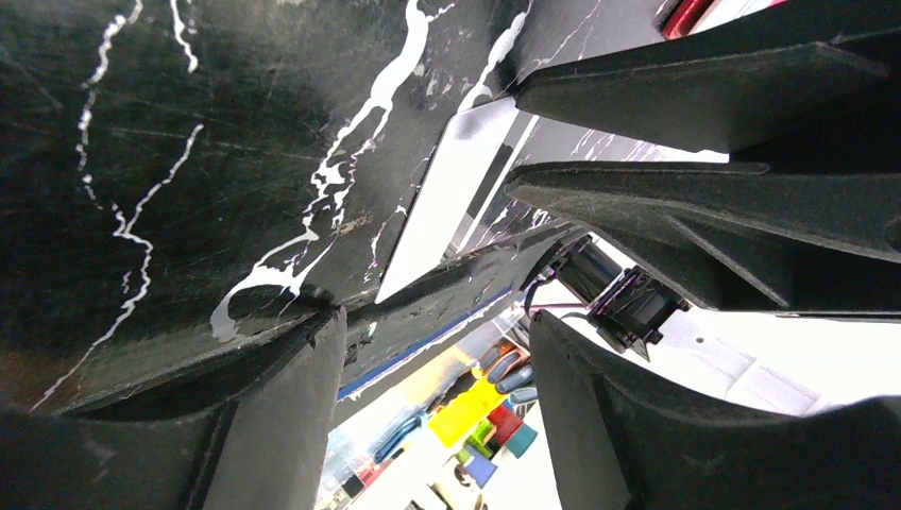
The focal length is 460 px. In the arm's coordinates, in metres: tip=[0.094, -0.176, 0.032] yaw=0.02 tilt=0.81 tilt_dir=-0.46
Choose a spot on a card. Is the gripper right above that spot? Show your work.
Card: pixel (446, 202)
Spot straight below the gripper: (387, 264)
Error right in the image ≈ 0.026 m
Error up in the image ≈ 0.009 m
Image right, in the arm's axes = (cos(yaw), sin(yaw)) = (cos(0.02), sin(0.02)) = (1.000, 0.020)
Image up, in the arm's axes = (-sin(yaw), cos(yaw)) = (-0.020, 1.000)
Move = error right × image right + error up × image up = 0.026 × (1.000, 0.020) + 0.009 × (-0.020, 1.000) = (0.026, 0.010) m
Target = tip + move = (0.094, -0.176) + (0.026, 0.010) = (0.120, -0.166) m
Length of the move = √(0.026² + 0.010²) = 0.028 m
Lined up (within 0.02 m)? 0.028 ≥ 0.02, so no
